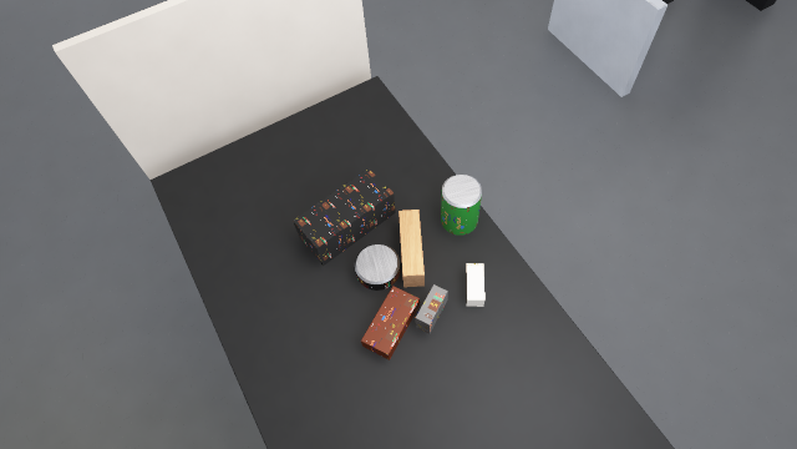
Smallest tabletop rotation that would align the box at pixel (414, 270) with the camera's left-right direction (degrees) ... 87
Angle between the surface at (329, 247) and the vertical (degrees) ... 1
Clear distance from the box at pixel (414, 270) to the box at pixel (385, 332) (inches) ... 0.7
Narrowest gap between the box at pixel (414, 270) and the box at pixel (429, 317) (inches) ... 0.9
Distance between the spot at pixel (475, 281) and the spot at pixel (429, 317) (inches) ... 4.5
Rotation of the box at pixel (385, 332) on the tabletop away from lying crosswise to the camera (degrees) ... 62
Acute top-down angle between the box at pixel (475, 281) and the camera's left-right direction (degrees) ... 88
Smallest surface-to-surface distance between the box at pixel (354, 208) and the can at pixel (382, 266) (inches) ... 1.4
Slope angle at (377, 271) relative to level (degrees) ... 0
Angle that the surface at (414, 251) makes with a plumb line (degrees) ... 90
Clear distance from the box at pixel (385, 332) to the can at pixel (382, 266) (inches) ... 0.5
